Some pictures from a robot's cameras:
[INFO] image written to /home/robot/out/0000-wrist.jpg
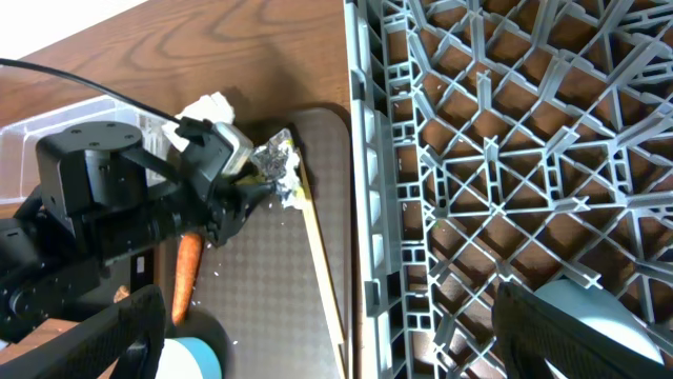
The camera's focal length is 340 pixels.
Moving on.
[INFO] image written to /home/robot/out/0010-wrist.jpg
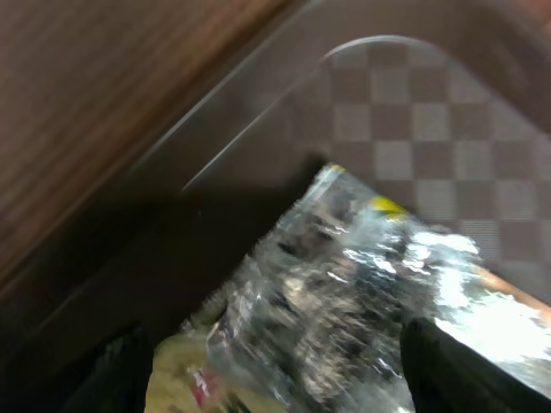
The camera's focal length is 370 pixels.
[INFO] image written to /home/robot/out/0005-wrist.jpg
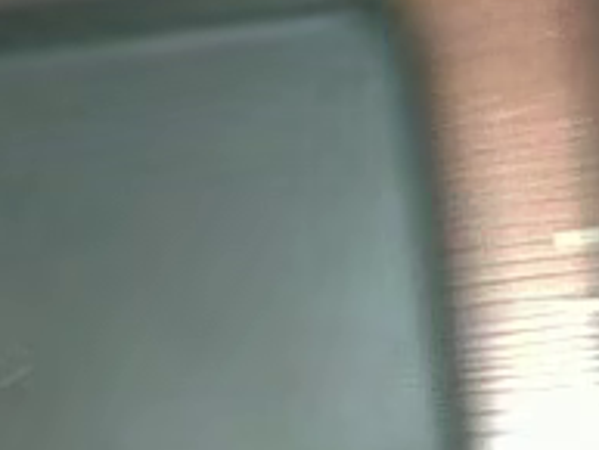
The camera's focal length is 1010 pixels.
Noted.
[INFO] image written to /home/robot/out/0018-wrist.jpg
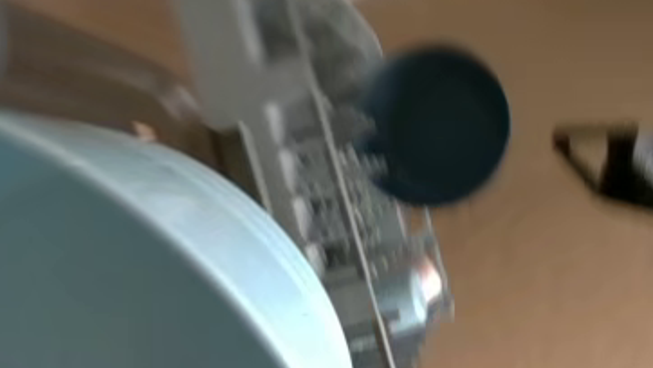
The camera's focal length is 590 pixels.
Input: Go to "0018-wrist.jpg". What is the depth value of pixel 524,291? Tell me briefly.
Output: 1.029 m from the camera.
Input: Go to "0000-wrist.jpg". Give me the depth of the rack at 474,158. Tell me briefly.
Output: It's 0.338 m away.
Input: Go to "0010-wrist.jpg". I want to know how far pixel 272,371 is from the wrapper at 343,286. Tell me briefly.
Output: That's roughly 0.030 m.
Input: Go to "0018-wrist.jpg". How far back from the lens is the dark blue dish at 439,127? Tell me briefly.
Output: Close to 0.732 m.
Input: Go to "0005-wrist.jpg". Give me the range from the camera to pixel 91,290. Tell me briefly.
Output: Its depth is about 0.264 m.
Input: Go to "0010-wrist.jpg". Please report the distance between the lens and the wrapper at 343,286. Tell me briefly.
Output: The depth is 0.105 m.
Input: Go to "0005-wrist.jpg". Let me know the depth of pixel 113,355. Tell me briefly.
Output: Roughly 0.266 m from the viewpoint.
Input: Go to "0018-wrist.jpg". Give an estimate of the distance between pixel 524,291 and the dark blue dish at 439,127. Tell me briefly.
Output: Close to 0.451 m.
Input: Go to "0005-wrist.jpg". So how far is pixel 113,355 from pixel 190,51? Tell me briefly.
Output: Straight line: 0.078 m.
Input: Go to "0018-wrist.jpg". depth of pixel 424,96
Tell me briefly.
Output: Around 0.736 m.
